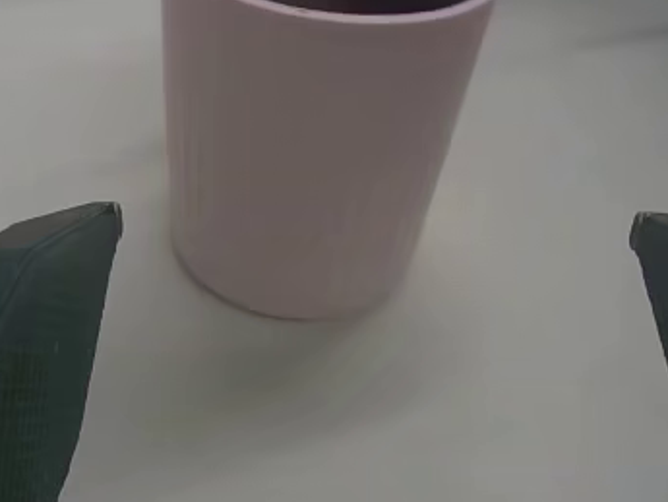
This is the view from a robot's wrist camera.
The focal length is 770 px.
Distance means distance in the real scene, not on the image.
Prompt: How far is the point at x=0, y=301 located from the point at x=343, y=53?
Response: 97 millimetres

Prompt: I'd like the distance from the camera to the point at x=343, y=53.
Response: 149 millimetres

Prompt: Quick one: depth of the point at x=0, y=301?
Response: 68 millimetres

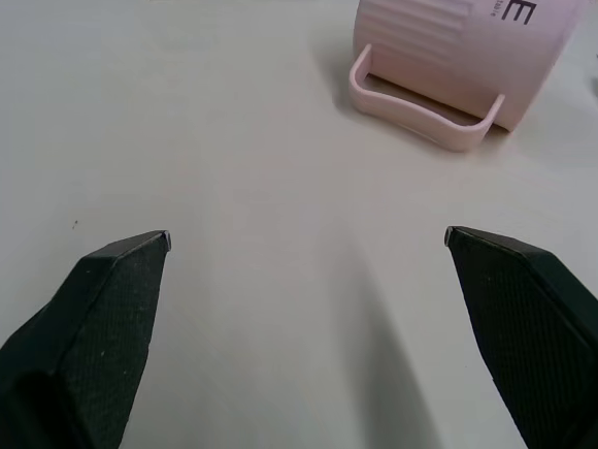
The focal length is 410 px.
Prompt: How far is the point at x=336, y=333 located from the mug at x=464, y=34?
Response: 151 millimetres

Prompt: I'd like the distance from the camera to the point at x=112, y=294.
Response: 69 millimetres

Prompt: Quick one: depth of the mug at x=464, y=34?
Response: 189 millimetres

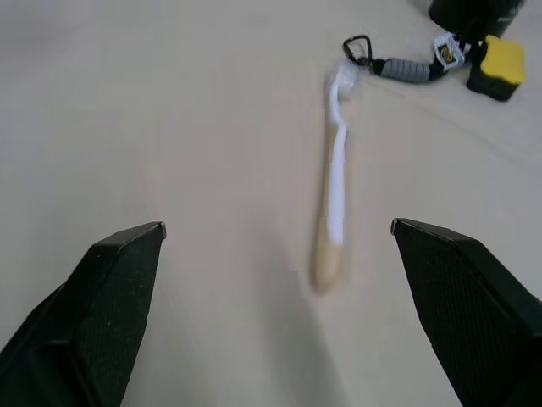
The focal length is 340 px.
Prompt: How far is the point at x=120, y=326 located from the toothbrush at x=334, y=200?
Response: 152 millimetres

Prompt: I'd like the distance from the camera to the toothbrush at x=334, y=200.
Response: 201 millimetres

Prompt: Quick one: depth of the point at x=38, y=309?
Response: 60 millimetres

